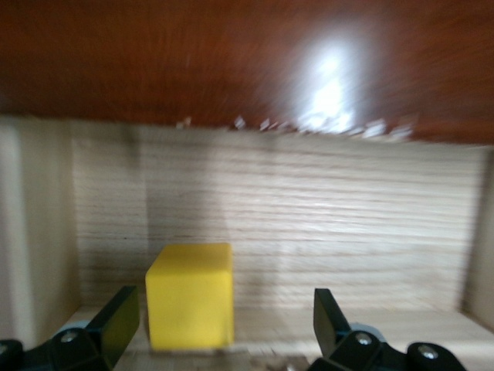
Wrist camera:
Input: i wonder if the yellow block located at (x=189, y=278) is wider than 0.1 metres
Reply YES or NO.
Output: NO
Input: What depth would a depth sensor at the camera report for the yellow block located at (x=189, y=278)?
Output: 0.170 metres
